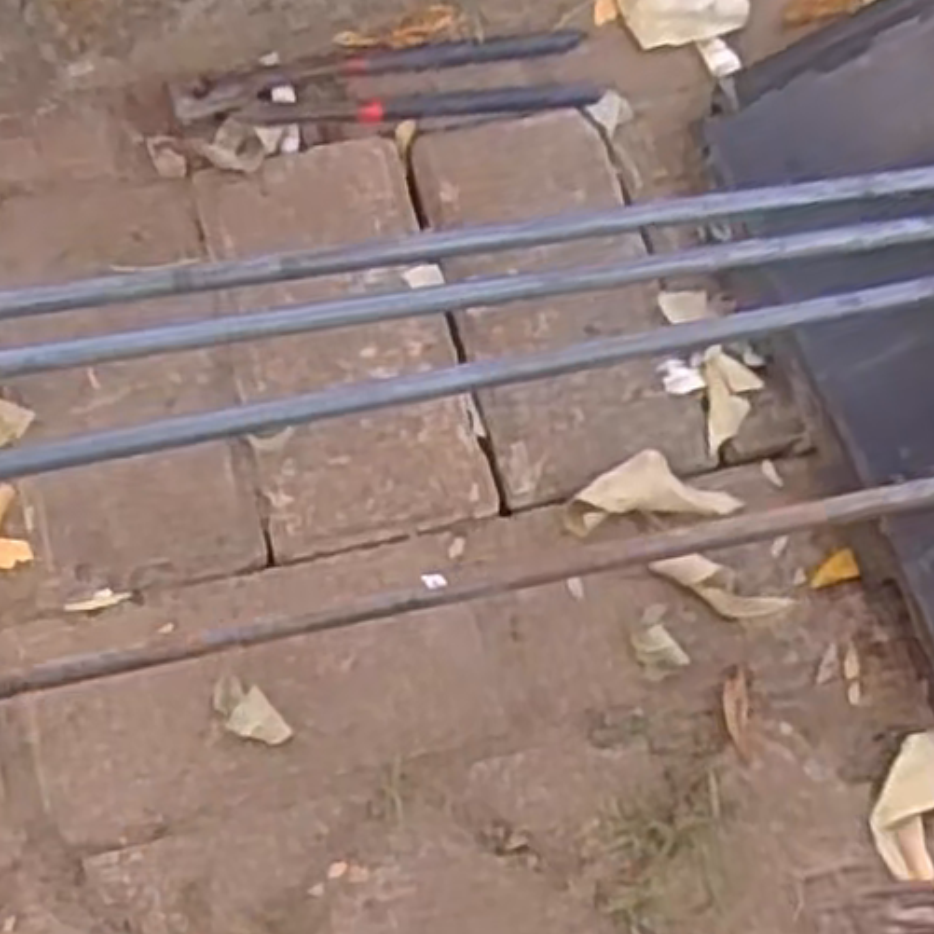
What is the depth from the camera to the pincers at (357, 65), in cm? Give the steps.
Opposite edges: (174, 107), (584, 31)
Physical span across the view: about 21.2 cm
Span in the image = sqrt((584 - 174)^2 + (107 - 31)^2) = 417 px
Focal length: about 1340 px
Depth = focal length * physical span / span in the image = 1340 * 21.2 / 417 = 68.1 cm
